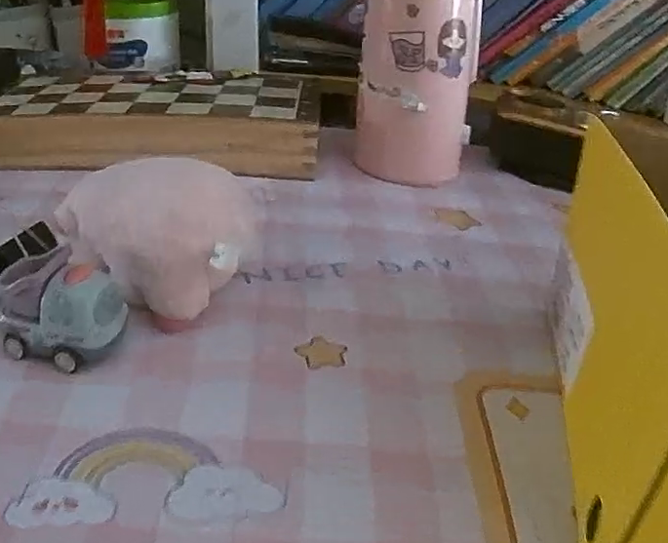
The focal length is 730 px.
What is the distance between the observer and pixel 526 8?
2.290 feet

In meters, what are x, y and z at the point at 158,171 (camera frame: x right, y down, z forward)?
(-0.085, -0.052, 0.357)

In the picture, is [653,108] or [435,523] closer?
[435,523]

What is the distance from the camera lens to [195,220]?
0.336m

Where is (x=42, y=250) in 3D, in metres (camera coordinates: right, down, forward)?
(-0.165, -0.016, 0.397)

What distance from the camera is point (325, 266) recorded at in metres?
0.426

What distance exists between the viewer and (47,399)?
29.8cm

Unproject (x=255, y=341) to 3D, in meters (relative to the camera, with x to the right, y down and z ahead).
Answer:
(-0.038, 0.034, 0.353)

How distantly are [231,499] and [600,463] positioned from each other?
141mm

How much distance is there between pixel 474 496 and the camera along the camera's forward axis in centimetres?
27.6

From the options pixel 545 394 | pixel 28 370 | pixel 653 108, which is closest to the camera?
pixel 28 370

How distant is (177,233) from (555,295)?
20.3 centimetres

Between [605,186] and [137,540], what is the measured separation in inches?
9.96

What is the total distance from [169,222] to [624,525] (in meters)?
0.234

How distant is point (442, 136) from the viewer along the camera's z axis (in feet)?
1.779

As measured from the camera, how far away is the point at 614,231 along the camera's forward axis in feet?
0.971

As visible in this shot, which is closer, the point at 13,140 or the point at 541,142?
the point at 13,140

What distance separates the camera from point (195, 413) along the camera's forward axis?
0.300 meters

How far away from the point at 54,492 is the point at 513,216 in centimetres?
38.7

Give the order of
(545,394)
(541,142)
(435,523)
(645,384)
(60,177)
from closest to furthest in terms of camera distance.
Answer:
(645,384)
(435,523)
(545,394)
(60,177)
(541,142)

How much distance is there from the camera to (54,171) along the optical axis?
534 mm

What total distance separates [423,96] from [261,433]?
317mm

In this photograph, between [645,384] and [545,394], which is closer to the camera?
[645,384]
